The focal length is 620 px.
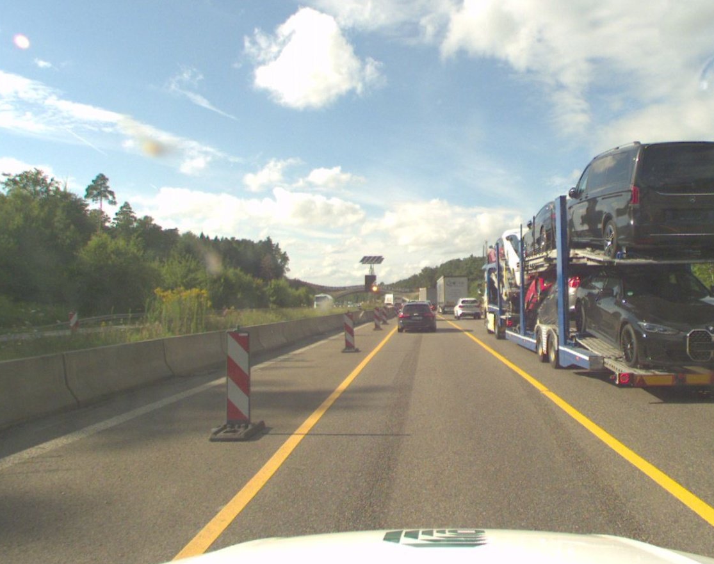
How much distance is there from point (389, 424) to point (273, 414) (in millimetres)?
1868

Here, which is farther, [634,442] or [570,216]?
[570,216]

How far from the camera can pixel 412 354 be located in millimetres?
17208

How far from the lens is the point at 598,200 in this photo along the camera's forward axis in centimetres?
1135

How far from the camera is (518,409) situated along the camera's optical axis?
26.9 ft

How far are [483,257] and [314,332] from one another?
850cm

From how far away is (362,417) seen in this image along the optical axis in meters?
8.20

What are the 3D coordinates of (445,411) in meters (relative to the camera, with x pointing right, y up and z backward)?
(1.25, -1.72, -8.22)

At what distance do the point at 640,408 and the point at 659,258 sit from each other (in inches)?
89.6

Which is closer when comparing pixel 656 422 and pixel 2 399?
pixel 656 422

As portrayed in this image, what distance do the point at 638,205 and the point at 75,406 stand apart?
28.9 feet

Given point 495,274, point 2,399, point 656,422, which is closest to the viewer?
point 656,422

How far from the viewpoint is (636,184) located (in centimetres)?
851

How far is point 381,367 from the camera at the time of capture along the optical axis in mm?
14110

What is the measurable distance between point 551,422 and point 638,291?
3.38 m

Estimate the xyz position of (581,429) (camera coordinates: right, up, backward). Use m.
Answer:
(2.61, -1.68, -6.85)

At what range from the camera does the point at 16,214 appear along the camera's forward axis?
8048 centimetres

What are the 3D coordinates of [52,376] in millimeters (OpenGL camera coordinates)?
(-4345, -1371, -9628)

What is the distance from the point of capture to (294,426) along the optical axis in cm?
757

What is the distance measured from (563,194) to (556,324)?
12.9ft

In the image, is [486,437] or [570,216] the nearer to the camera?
[486,437]

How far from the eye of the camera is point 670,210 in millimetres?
8449

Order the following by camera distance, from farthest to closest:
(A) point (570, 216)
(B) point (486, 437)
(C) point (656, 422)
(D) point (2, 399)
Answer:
(A) point (570, 216)
(D) point (2, 399)
(C) point (656, 422)
(B) point (486, 437)
